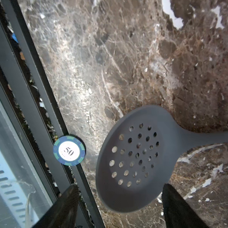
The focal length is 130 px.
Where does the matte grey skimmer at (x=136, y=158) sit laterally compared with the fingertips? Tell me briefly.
Probably 0.017 m to the right.
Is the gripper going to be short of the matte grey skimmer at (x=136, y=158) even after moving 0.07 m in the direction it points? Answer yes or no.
No
